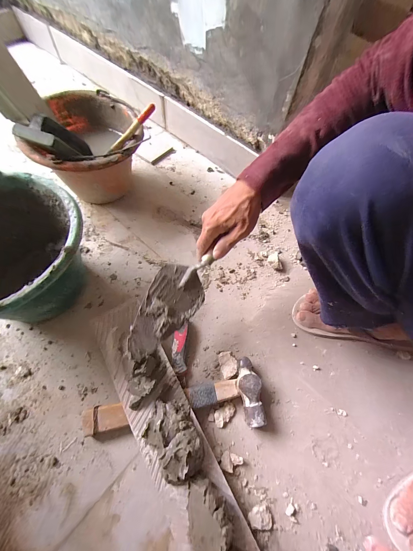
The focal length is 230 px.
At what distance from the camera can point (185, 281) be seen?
40.4cm

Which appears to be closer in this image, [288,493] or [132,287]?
[288,493]

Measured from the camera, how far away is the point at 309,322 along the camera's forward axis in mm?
480

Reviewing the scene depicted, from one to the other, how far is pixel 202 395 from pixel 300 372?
0.198m

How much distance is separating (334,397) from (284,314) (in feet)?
0.563

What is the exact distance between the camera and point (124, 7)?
0.535m

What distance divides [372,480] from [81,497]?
0.462 meters

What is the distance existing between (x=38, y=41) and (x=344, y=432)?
1443mm

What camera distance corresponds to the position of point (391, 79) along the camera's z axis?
26.3 cm

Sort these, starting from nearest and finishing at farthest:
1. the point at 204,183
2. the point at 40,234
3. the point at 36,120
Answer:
the point at 36,120
the point at 40,234
the point at 204,183

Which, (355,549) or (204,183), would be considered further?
(204,183)

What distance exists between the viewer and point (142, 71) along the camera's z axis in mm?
657

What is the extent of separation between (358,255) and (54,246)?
1.757 ft

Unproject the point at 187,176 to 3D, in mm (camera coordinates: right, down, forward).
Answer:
(-55, -281, 661)

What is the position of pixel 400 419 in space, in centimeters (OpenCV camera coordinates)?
(35.0, 26.1, 42.2)

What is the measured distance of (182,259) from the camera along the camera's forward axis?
21.62 inches

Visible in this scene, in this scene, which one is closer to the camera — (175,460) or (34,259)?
(175,460)

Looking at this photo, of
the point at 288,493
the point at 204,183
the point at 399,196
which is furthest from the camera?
the point at 204,183

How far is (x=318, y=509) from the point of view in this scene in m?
0.361

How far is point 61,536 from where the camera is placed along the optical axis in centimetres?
33.5

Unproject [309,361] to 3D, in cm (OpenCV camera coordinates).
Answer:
(20.5, 17.0, 46.2)

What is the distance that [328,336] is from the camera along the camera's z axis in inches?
18.98

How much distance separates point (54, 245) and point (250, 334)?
45.0cm
